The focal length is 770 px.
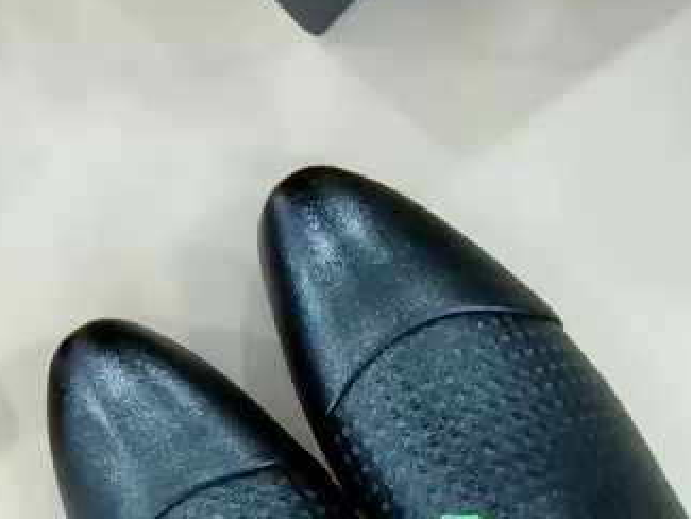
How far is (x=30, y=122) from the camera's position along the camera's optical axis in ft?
0.866

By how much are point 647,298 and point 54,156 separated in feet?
0.719

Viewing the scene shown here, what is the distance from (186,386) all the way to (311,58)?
0.428 feet

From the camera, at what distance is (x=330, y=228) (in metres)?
0.223

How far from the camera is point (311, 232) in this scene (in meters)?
0.223

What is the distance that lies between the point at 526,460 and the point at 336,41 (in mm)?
165

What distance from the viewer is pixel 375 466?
0.198 meters

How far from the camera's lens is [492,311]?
0.216 metres

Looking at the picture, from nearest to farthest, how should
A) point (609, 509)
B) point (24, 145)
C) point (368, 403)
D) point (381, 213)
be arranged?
point (609, 509) → point (368, 403) → point (381, 213) → point (24, 145)

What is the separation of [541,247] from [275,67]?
0.374ft

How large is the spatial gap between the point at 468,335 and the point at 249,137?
0.109 m

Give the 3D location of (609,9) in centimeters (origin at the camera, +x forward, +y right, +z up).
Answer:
(28.8, 10.8, 10.0)

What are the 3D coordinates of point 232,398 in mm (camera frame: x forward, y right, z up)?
(217, -32, -40)

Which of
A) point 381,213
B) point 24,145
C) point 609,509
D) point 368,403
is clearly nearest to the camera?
point 609,509

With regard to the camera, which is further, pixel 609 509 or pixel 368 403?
pixel 368 403

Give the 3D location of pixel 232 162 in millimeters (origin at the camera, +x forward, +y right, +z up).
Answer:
(265, -39, 34)

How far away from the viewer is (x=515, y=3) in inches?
11.24

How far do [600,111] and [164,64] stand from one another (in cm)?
16.3

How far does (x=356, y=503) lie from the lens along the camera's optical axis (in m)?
0.204

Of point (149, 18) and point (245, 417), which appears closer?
point (245, 417)

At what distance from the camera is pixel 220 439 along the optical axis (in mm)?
205

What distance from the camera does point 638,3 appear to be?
0.952 ft

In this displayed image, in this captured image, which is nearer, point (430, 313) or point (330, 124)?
point (430, 313)
